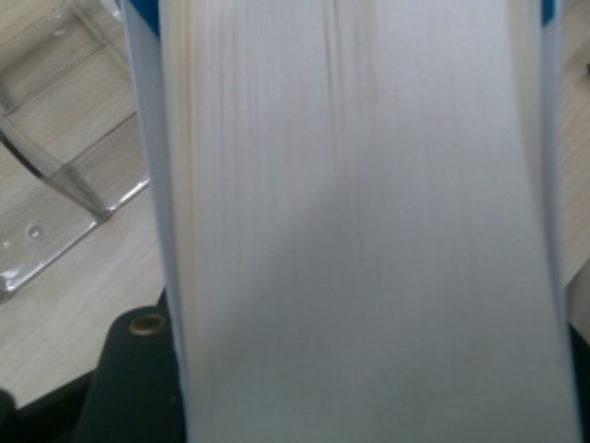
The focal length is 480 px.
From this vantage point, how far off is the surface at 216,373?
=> 0.061 m.
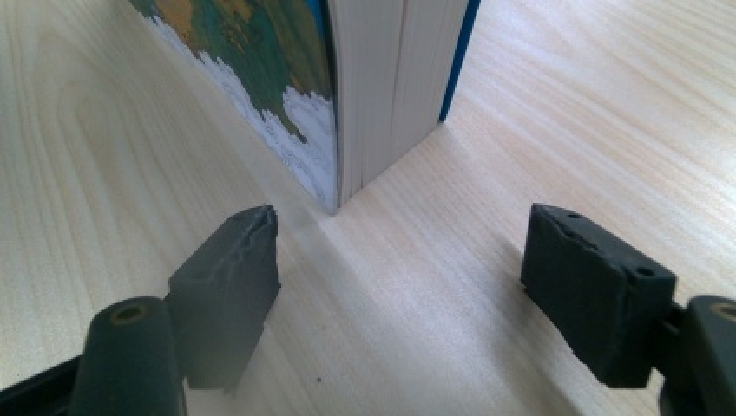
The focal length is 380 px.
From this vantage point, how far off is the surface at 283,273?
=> 0.108 m.
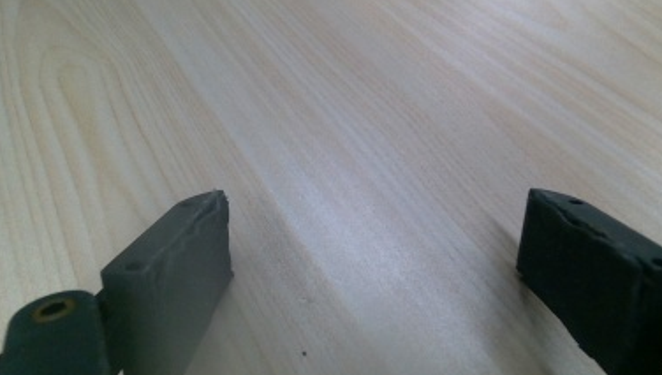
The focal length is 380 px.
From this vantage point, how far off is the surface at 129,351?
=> 0.063 m.
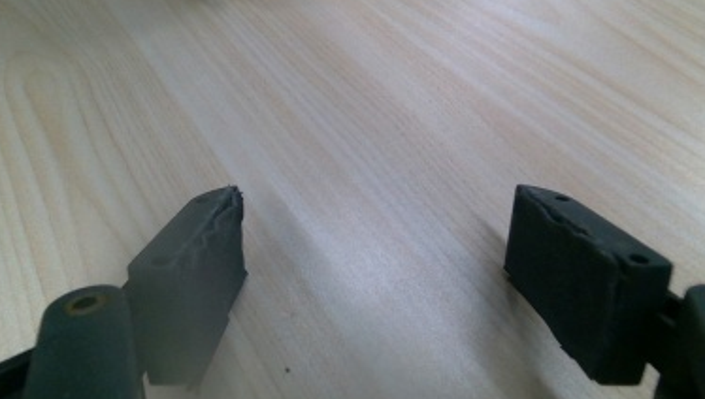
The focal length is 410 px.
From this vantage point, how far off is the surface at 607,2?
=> 0.160 m.
